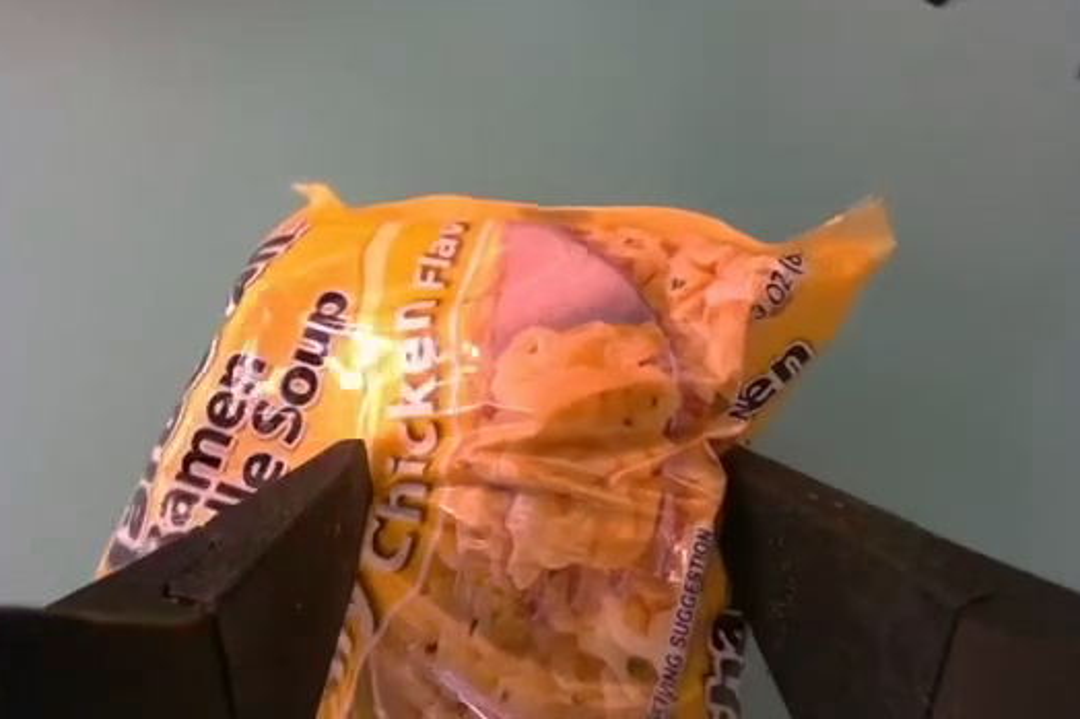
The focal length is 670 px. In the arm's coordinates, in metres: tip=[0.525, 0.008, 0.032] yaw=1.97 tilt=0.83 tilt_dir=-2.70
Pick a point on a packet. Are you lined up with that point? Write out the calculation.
Packet: at (514, 369)
Going straight down, the gripper lands at: (539, 470)
Error right in the picture ≈ -0.004 m
Error up in the picture ≈ 0.006 m
Picture right, in the arm's axes = (cos(yaw), sin(yaw)) = (cos(1.97), sin(1.97)) = (-0.389, 0.921)
Picture up, in the arm's axes = (-sin(yaw), cos(yaw)) = (-0.921, -0.389)
Move = error right · picture right + error up · picture up = -0.004 · (-0.389, 0.921) + 0.006 · (-0.921, -0.389) = (-0.004, -0.006) m
New position = tip + move = (0.525, 0.008) + (-0.004, -0.006) = (0.521, 0.002) m
Length of the move = √((-0.004)² + (-0.006)²) = 0.007 m
Lined up (within 0.02 m)? 0.007 < 0.02, so yes
